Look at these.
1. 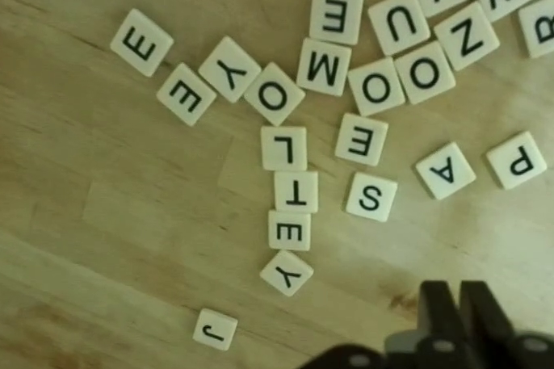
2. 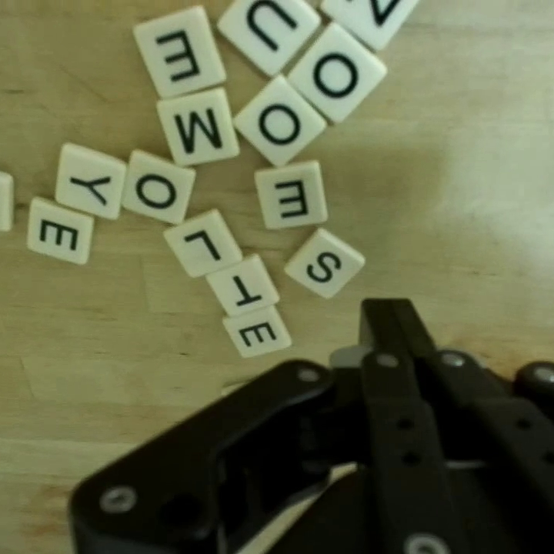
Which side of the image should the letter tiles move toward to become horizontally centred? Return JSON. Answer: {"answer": "right"}
